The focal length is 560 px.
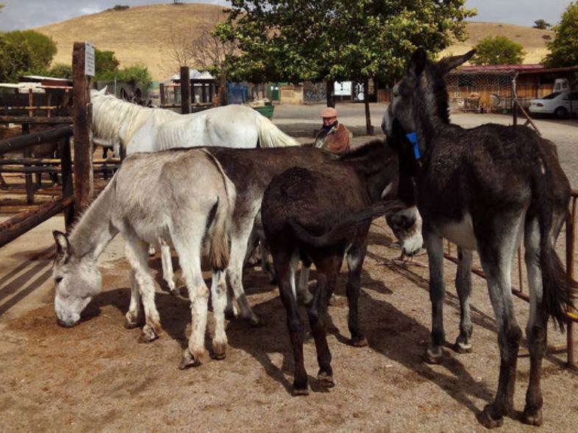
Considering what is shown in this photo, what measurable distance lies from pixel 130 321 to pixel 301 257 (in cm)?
224

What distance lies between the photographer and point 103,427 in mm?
3799

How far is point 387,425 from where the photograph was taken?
378 cm

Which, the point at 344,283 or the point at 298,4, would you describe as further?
the point at 298,4

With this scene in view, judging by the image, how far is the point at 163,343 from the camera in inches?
204

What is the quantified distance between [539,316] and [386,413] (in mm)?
1250

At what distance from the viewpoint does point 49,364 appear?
4788mm

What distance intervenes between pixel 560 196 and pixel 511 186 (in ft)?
1.18

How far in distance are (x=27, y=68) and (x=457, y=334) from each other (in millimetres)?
48880

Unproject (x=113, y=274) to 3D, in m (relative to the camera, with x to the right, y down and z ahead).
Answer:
(-2.29, 0.76, 7.32)

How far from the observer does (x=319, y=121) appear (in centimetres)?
3487

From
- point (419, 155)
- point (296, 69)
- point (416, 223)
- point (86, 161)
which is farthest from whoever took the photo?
point (296, 69)

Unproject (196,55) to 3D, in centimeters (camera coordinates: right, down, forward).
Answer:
(-592, -1028, 3563)

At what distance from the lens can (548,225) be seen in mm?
3695

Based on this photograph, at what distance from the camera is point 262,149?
5.75 meters

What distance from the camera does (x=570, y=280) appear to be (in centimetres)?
385

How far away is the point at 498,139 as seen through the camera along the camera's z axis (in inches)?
153

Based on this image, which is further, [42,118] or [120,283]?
[42,118]

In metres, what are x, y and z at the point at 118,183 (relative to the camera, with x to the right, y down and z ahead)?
(-1.56, -0.31, 5.14)

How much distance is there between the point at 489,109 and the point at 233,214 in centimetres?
3967

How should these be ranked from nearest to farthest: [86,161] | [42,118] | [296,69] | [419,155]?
[419,155], [86,161], [42,118], [296,69]

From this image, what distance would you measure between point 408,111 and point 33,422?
3.95 meters
